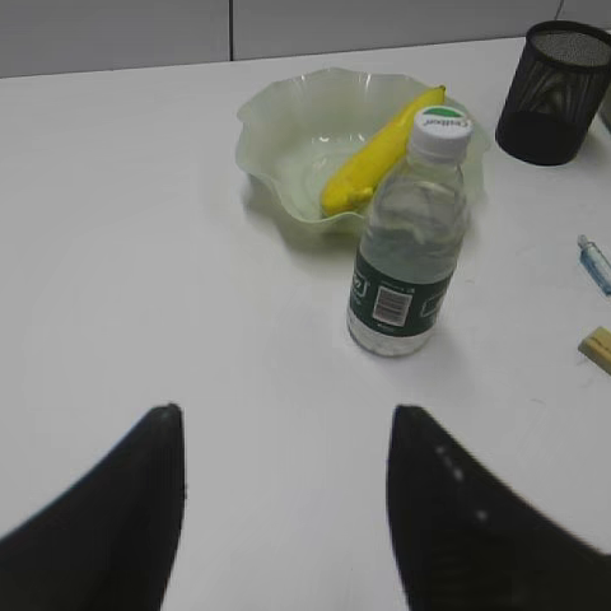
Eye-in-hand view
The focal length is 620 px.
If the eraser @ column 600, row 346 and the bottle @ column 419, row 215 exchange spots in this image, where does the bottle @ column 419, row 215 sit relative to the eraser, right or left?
right
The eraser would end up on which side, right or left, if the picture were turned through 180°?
left
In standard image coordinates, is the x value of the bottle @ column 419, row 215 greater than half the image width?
yes
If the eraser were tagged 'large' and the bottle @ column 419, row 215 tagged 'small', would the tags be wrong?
yes
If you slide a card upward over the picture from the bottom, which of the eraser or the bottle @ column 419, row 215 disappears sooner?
the eraser
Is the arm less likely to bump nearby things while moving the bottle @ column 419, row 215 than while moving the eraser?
no
